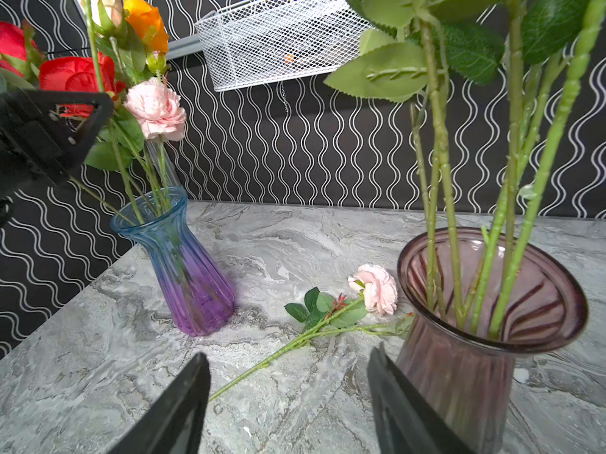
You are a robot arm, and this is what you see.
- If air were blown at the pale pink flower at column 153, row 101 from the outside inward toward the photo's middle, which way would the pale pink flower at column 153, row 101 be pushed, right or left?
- Right.
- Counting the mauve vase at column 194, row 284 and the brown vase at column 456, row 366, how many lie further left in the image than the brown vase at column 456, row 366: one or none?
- One.
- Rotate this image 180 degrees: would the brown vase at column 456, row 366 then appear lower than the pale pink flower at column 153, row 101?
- No.
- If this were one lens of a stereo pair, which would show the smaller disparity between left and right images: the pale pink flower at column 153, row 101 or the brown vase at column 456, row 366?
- The pale pink flower.
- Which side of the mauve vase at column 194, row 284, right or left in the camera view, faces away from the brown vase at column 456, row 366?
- Left.
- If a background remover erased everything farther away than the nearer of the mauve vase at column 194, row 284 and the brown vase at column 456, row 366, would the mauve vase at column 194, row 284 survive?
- No.
